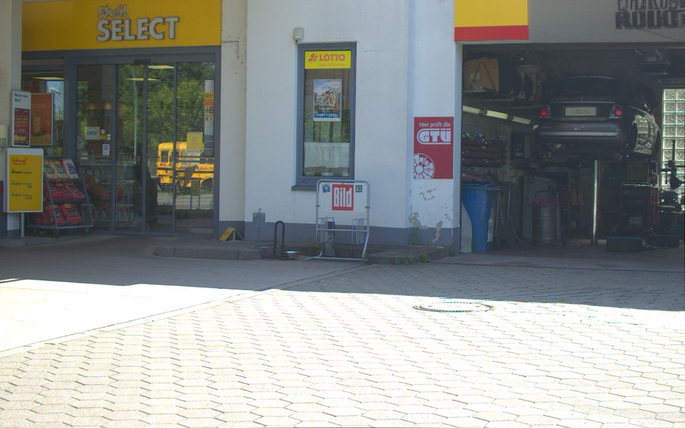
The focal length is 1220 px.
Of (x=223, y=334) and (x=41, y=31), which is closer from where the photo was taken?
(x=223, y=334)

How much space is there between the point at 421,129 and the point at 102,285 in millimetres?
6787

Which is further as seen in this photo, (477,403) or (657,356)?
(657,356)

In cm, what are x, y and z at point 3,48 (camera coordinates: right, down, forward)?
(-528, -251, 1916)

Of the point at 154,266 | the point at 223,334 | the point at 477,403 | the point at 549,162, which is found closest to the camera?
the point at 477,403

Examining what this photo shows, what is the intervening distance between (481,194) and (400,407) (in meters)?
12.0

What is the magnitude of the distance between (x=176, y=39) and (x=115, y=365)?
12181mm

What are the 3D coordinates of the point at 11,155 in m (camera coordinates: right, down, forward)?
(-5.15, -0.85, 19.13)

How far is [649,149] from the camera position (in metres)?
21.3

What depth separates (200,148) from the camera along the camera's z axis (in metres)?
23.6

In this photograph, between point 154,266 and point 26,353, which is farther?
point 154,266

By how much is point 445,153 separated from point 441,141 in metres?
0.17

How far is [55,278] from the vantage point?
13.1 m

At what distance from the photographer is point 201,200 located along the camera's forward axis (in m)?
19.8

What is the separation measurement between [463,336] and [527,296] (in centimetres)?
280

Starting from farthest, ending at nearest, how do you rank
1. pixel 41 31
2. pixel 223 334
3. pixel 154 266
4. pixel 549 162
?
pixel 549 162 → pixel 41 31 → pixel 154 266 → pixel 223 334

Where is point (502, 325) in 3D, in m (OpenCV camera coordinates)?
(1.30, 0.92, 9.80)

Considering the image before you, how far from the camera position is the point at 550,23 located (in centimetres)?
1722

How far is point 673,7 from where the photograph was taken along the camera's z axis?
16591mm

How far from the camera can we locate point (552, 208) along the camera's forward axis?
20.1 meters

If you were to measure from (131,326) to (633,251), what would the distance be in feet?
31.3

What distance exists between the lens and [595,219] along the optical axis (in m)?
25.4

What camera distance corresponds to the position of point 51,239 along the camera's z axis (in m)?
18.4
